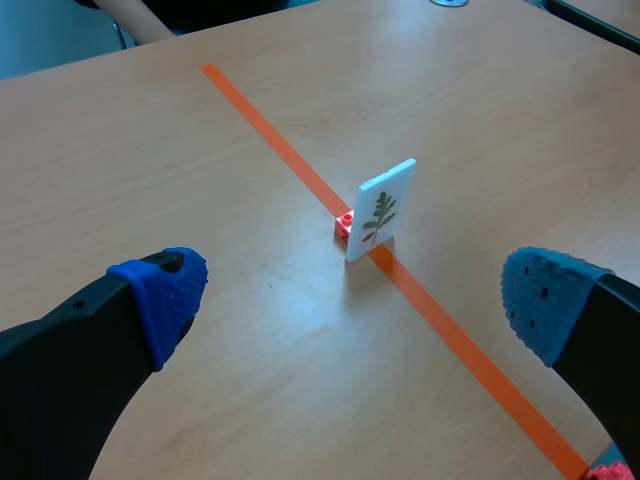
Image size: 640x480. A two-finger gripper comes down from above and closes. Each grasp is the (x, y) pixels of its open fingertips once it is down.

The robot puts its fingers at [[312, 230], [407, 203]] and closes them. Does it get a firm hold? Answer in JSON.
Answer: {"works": false, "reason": "slips"}

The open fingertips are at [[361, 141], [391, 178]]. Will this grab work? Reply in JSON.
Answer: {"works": false, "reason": "misses"}

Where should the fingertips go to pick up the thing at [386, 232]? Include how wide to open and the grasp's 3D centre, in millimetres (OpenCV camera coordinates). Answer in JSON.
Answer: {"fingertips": [[343, 228], [419, 181]], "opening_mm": 86, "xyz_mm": [49, -36, 320]}

